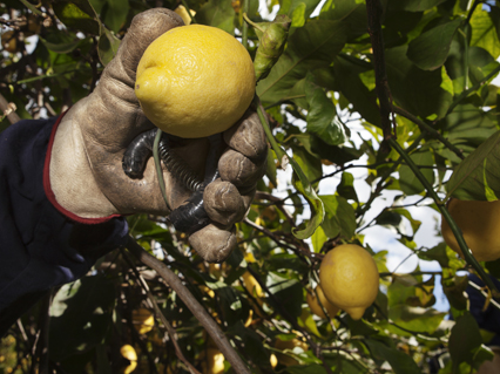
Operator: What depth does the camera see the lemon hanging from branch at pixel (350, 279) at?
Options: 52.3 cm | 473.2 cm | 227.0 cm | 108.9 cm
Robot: 52.3 cm
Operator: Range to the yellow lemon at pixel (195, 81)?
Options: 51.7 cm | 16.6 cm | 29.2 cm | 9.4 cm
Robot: 29.2 cm
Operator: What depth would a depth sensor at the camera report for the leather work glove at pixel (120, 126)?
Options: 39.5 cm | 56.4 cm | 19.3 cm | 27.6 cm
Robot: 39.5 cm
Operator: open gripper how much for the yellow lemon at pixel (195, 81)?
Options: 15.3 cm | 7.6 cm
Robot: 7.6 cm
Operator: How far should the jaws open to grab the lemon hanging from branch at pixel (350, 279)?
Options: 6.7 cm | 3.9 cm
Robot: 6.7 cm
